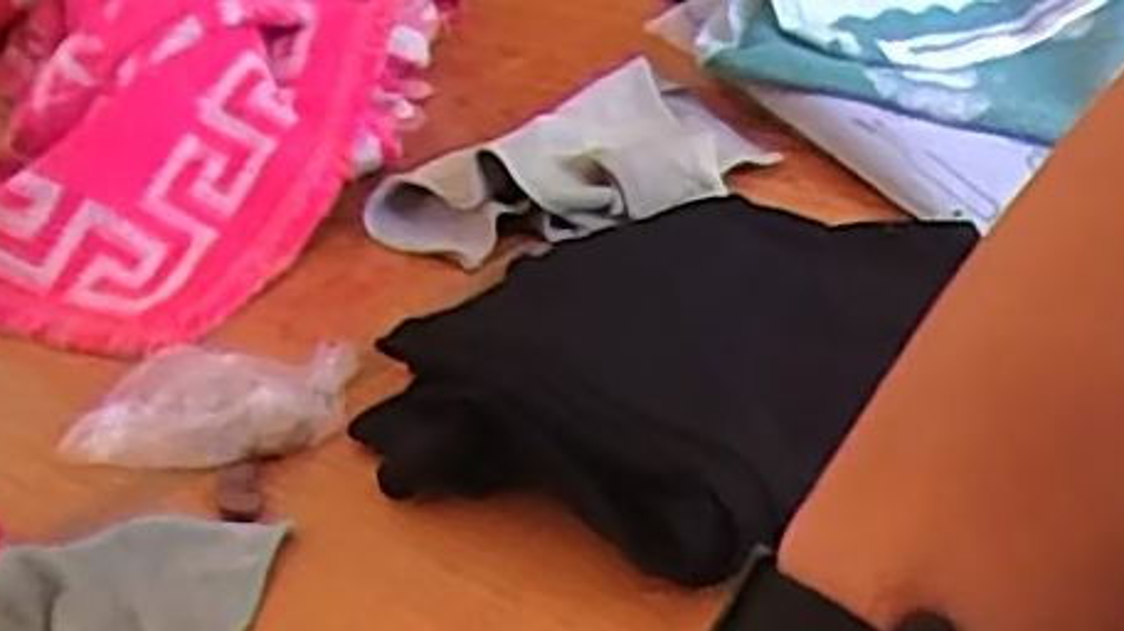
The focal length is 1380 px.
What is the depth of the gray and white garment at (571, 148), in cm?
91.0
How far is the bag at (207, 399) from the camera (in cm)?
70.3
